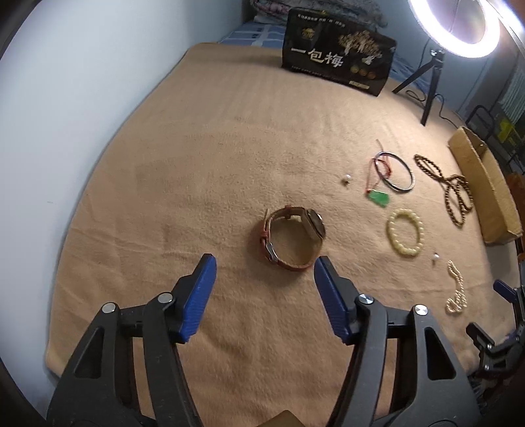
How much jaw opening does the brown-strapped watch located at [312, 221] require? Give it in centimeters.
5.6
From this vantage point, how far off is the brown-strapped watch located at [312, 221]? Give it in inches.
6.9
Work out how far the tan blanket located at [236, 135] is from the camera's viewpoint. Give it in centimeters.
24.4
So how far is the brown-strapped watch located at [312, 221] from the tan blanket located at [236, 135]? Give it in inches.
5.8
